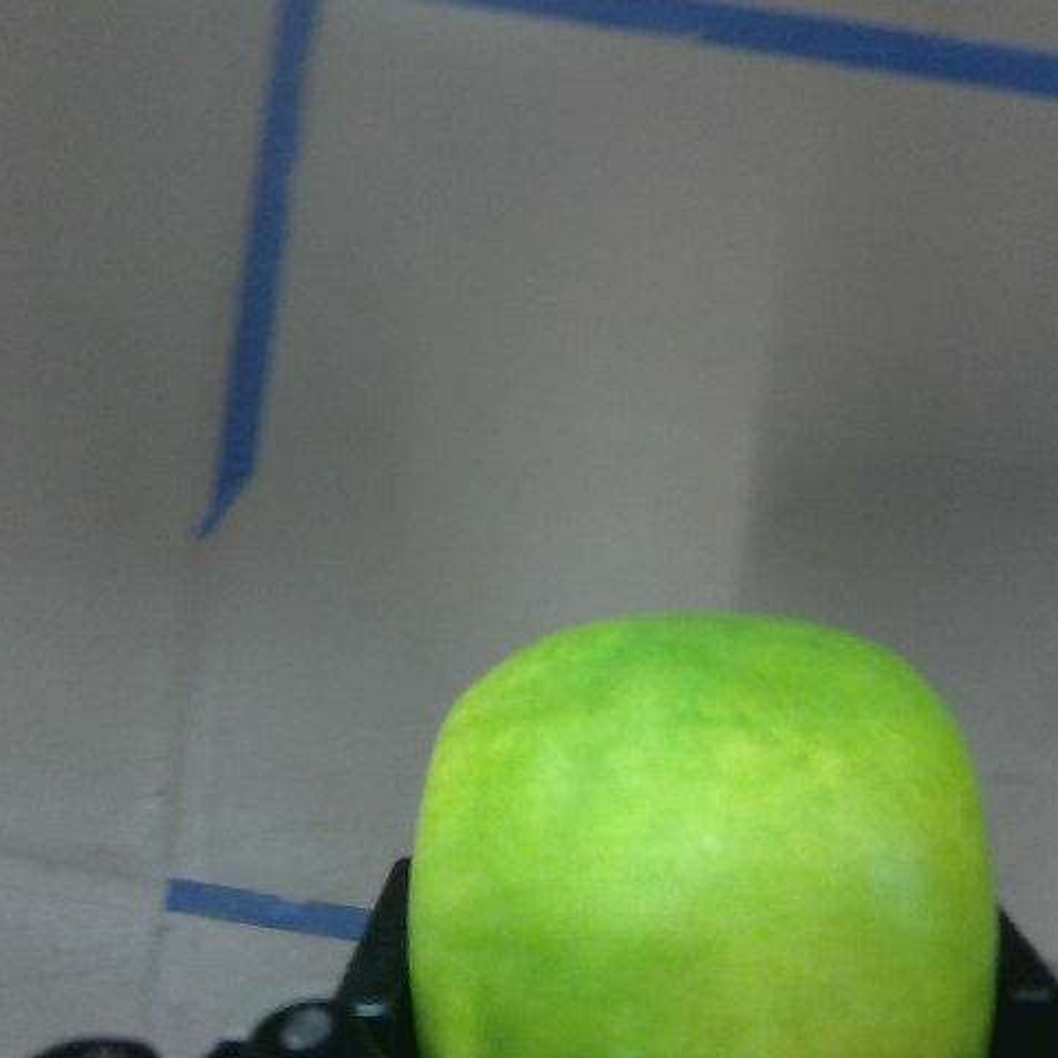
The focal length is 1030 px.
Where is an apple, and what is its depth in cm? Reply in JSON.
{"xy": [704, 843], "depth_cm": 12.0}
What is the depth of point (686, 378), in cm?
25.4
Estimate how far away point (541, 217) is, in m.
0.250
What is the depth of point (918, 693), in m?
0.152
